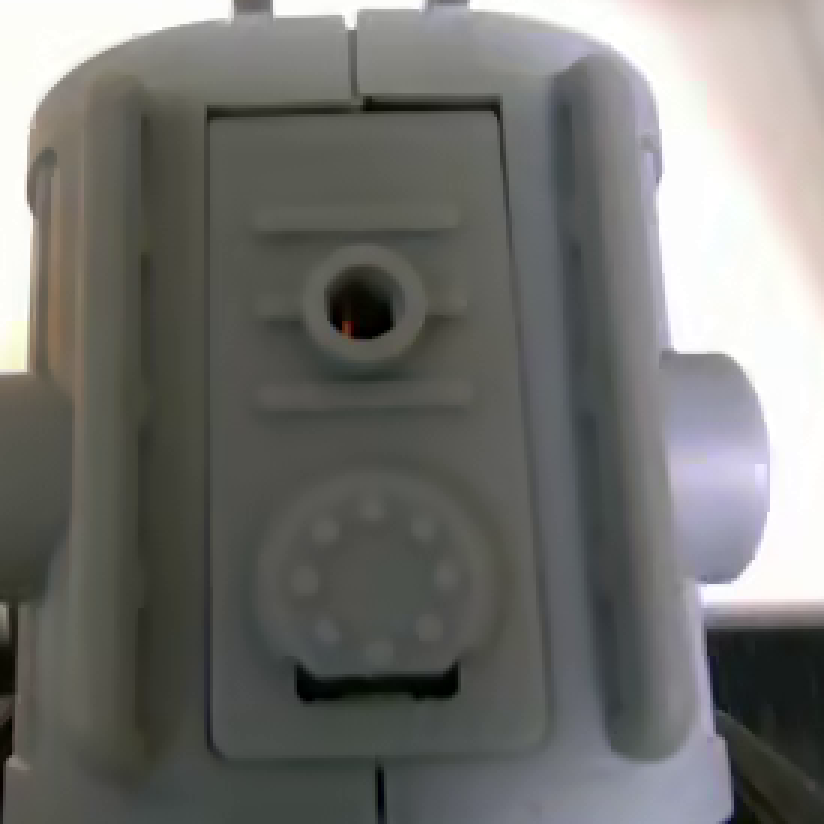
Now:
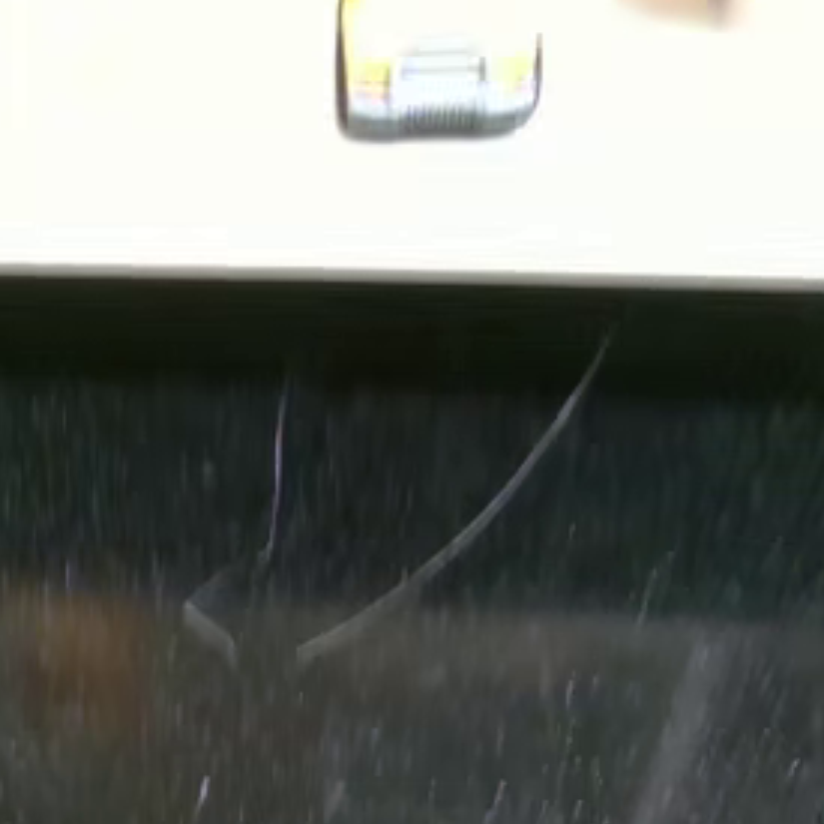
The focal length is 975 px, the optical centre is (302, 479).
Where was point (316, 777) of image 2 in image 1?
out of view
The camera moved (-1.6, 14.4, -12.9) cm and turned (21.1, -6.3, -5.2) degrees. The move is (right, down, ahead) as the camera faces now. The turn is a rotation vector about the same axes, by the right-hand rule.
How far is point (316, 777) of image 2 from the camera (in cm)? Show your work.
Match in image 1: out of view, so can't triangulate
Depth by eye ≈ 25.7 cm
